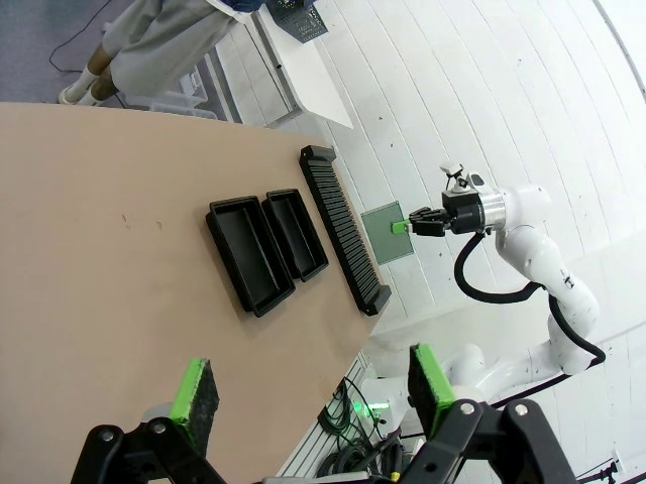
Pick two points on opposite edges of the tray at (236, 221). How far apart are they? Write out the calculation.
True span ≈ 19.1 cm
Opposite edges: (228, 200), (273, 308)
Span in the image = √((273 - 228)² + (308 - 200)²) = 117 px
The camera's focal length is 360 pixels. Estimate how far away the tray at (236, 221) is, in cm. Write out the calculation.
Distance from the camera = focal length × true span / span in the image = 360 × 19.1 / 117 = 58.8 cm
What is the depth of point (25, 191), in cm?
29.6
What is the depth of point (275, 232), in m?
0.701
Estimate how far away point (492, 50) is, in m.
1.735
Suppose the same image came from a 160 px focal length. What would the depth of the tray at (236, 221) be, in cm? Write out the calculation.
Distance from the camera = focal length × true span / span in the image = 160 × 19.1 / 117 = 26.1 cm
